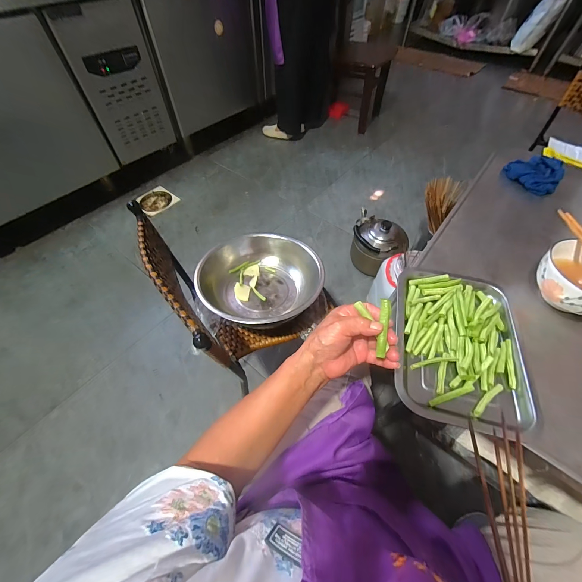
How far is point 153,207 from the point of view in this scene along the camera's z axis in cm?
146.8

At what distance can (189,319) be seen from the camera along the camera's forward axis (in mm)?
420

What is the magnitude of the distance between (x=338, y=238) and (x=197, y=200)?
787 millimetres

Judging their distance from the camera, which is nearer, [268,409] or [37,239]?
[268,409]

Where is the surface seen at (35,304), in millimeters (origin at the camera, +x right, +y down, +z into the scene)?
(-963, 51, 1015)

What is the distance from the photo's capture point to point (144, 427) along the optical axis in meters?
0.845

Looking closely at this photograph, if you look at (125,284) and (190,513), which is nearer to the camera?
(190,513)

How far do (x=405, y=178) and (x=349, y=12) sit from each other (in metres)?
1.325

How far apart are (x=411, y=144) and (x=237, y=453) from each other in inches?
81.61

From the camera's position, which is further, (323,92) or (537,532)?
(323,92)

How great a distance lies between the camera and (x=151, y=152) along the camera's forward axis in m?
1.406

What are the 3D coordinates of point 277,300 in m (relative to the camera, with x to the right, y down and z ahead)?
(-0.034, 0.025, 0.668)

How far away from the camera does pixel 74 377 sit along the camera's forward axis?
90.9cm

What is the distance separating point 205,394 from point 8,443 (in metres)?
0.553

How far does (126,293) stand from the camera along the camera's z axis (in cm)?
110.9

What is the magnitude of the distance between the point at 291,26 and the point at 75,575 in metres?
1.903

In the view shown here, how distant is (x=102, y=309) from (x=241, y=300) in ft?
2.487

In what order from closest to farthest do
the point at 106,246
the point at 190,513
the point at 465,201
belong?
the point at 190,513, the point at 465,201, the point at 106,246

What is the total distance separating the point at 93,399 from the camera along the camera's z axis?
87.7 cm

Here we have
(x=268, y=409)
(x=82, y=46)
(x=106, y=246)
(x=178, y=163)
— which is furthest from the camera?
(x=178, y=163)

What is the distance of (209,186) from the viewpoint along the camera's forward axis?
1.535m

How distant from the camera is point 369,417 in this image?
49.6 cm

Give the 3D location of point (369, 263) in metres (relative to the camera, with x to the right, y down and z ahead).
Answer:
(0.314, -0.110, 1.078)
